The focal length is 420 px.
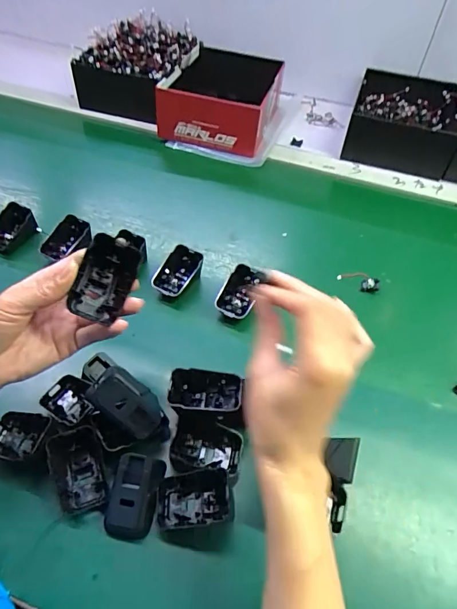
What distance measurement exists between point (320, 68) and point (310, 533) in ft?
3.235

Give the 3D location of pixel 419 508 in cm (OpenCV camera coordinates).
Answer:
(17.6, 18.8, 38.7)

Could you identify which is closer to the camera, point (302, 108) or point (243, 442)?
point (243, 442)

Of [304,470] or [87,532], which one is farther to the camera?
[87,532]

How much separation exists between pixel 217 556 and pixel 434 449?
0.235m

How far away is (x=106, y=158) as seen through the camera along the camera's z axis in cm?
77.8

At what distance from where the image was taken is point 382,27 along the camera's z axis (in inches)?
35.93

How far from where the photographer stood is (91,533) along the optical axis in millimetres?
369

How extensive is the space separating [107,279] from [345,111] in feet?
2.572

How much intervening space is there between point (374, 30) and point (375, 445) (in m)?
0.904

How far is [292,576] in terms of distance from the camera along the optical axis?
0.870ft

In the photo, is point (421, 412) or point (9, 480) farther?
point (421, 412)

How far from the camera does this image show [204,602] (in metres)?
0.336

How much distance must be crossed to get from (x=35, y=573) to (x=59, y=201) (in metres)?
0.677

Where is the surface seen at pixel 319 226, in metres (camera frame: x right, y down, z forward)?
(0.148, -0.128, 0.687)

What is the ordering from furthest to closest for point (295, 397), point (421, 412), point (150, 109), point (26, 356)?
point (150, 109) > point (421, 412) > point (26, 356) > point (295, 397)

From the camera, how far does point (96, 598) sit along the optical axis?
1.119 ft

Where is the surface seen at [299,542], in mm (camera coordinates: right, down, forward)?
(45, 152, 268)

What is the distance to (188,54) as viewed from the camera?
89.5cm

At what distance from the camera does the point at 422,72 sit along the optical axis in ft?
2.766

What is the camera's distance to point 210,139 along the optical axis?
0.758 metres

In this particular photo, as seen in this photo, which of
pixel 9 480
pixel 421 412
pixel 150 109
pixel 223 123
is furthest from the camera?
pixel 150 109

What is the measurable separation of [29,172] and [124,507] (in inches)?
28.09
